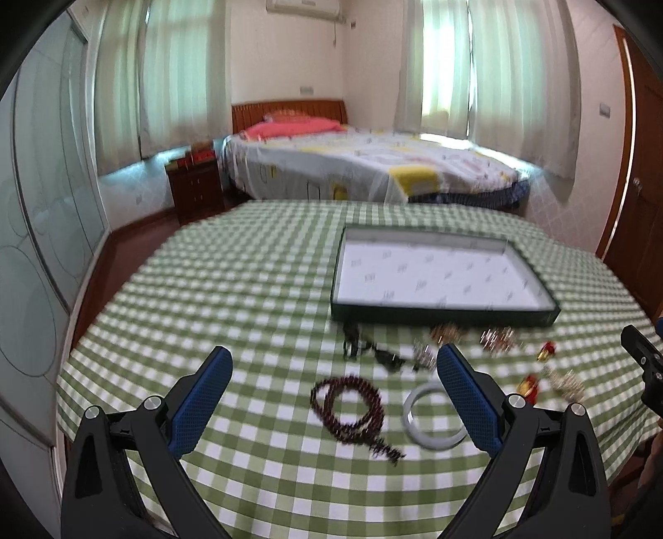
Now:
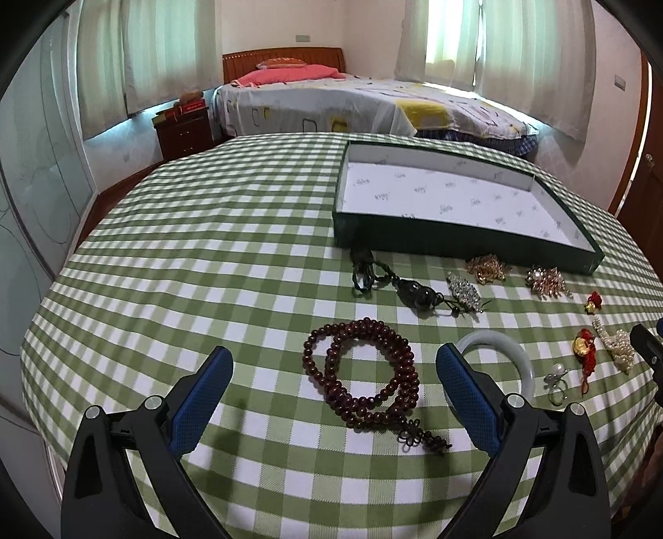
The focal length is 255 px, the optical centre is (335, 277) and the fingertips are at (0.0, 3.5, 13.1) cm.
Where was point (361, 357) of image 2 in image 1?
[347, 399]
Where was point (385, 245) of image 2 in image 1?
[368, 321]
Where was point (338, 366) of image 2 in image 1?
[332, 404]
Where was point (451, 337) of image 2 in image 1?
[410, 385]
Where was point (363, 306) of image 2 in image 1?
[350, 366]
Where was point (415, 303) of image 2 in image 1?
[386, 364]
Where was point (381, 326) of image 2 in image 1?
[361, 379]
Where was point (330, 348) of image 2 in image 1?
[327, 393]
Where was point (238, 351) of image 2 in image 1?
[266, 395]
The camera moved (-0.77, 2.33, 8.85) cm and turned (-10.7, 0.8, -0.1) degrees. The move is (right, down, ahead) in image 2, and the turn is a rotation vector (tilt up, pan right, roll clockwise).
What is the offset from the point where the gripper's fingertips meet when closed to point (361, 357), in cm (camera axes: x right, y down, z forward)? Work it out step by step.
Match in image 1: (347, 399)
Lens distortion: small
With the camera's turn undone = (347, 399) rotated by (10.7, -0.8, 0.1) degrees = (343, 345)
Disparity in x = 343 - 361 = -18 px
Pixels from centre = 343 - 335 = 8 px
Depth = (focal length * move right - pixels from centre * move ahead) / disparity = (255 * (-0.77) - 8 * 8.85) / (-18) = (-196.35 - 70.8) / (-18) = -267.15 / (-18) = 14.8 cm
Right of the camera: about 1.6 cm
Down from the camera: about 4.8 cm
Offset = (right, down, depth) - fingertips = (1.6, 4.8, 14.8) - (0.0, 3.5, 13.1) = (1.6, 1.3, 1.7) cm
Between the fingers? maybe
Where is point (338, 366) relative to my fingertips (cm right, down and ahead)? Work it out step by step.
Match in image 1: (332, 404)
Lens distortion: too large to triangulate
Depth: about 14.5 cm
Right of the camera: about 0.2 cm
Down from the camera: about 5.3 cm
Offset = (right, down, depth) - fingertips = (0.2, 5.3, 14.5) - (0.0, 3.5, 13.1) = (0.2, 1.8, 1.4) cm
Between the fingers? no
